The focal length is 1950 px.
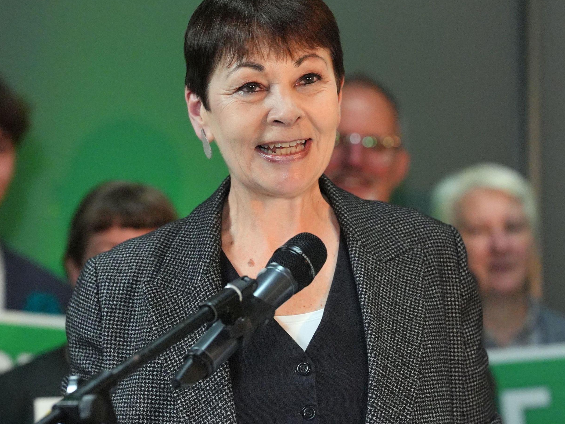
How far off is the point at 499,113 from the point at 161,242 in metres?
5.87

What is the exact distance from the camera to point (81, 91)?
814cm

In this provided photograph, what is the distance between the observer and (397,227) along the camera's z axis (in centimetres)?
387

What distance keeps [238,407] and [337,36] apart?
2.40 feet

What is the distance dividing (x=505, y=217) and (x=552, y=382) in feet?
2.89

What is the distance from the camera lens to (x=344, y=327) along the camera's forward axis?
3.64 meters

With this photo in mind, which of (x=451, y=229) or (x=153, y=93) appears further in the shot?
(x=153, y=93)

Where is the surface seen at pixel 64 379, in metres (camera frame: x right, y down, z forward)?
(-0.39, 0.30, 3.51)

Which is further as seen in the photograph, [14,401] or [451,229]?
[14,401]

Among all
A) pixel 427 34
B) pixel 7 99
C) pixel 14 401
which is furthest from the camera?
pixel 427 34

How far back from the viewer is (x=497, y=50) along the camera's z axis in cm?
955

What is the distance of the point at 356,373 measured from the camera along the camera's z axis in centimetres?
357

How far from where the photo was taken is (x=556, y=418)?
8266mm

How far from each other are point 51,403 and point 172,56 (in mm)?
2726

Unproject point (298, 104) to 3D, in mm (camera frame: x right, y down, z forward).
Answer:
(29, -196, 3546)

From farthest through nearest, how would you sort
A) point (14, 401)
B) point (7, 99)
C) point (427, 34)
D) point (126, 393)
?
point (427, 34)
point (7, 99)
point (14, 401)
point (126, 393)

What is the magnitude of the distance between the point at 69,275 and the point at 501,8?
310 cm

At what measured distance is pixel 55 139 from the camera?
805 centimetres

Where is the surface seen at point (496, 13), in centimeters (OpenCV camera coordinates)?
(105, -97, 954)

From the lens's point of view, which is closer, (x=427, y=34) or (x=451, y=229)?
(x=451, y=229)

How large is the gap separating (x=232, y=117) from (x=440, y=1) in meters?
5.93

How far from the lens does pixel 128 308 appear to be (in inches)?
144

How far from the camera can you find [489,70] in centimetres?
953
